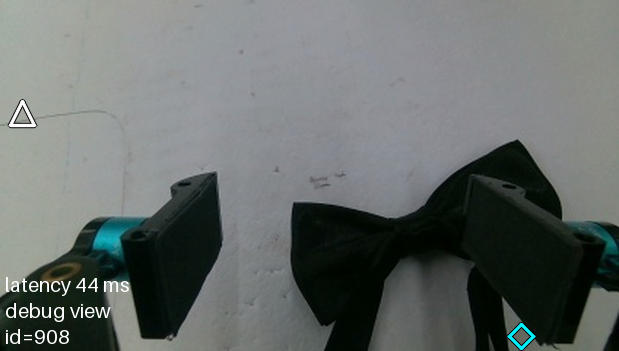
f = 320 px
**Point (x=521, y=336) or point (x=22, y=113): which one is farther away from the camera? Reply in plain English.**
point (x=22, y=113)

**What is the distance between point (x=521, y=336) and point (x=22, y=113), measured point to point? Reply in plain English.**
Somewhere around 273 mm.

